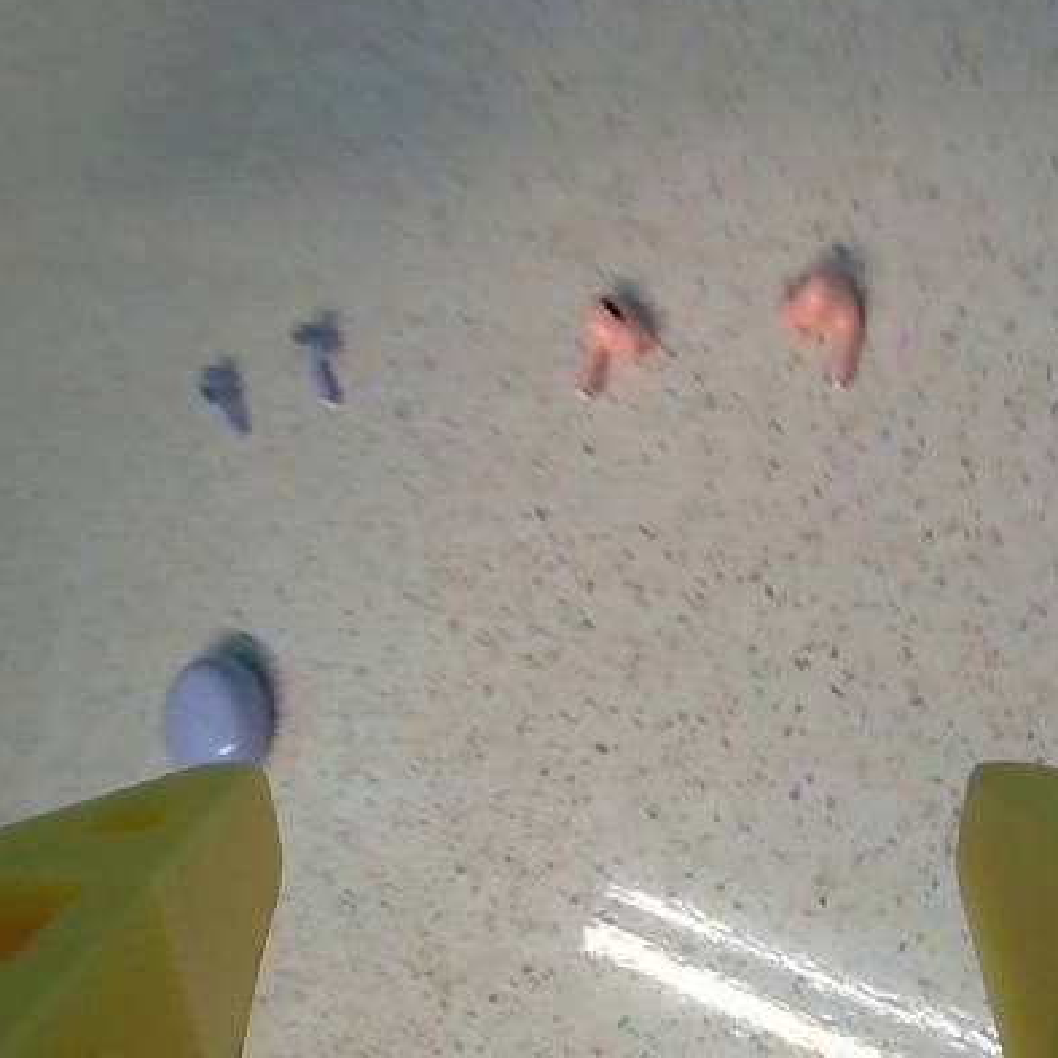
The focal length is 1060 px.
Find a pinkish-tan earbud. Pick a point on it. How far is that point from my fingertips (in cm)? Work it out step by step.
Where the fingertips would meet: at (615, 814), depth ≈ 9.3 cm
Pinkish-tan earbud: at (820, 307), depth ≈ 27.9 cm
Ahead = object depth − fingertip depth = 27.9 − 9.3 = 18.6 cm
Right of the fingertips ≈ 5.7 cm
Down from the fingertips ≈ -6.6 cm
Distance = √(ahead² + right² + down²) = √(18.6² + 5.7² + (-6.6)²) = 20.5 cm
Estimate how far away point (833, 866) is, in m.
0.273
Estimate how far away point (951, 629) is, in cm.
26.3
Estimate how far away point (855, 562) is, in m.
0.279
